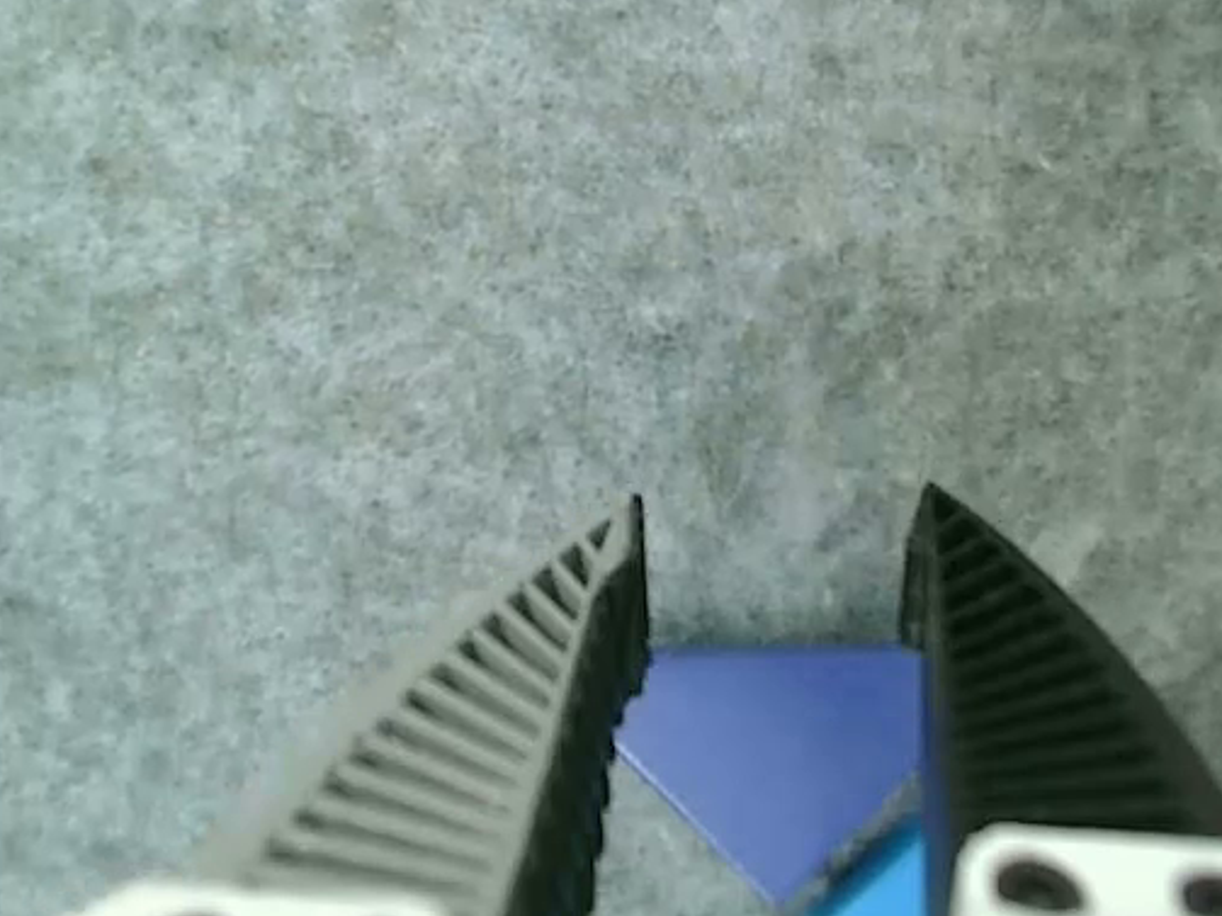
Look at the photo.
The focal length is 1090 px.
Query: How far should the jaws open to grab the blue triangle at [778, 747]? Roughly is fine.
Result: About 3 cm.
